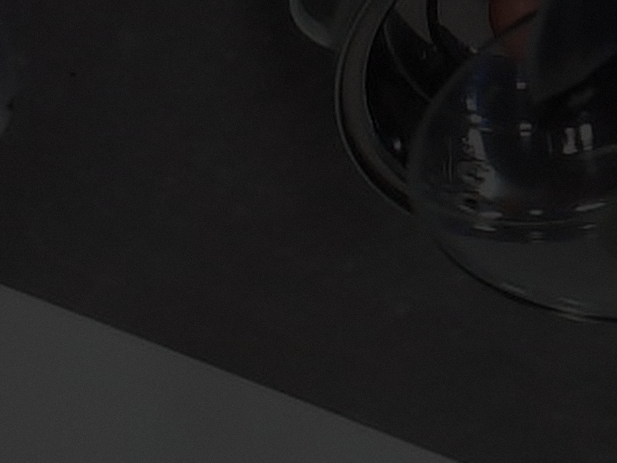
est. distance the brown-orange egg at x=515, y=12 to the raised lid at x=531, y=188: 10.4 cm
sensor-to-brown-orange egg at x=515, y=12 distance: 53.8 cm
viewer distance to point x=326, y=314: 86.6 cm
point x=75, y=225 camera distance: 79.4 cm
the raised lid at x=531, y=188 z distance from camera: 55.0 cm
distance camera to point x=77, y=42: 65.1 cm
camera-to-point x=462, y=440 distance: 102.4 cm
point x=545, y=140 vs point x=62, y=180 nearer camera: point x=545, y=140
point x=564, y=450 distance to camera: 102.2 cm
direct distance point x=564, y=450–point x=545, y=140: 57.6 cm
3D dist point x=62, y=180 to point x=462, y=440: 55.2 cm
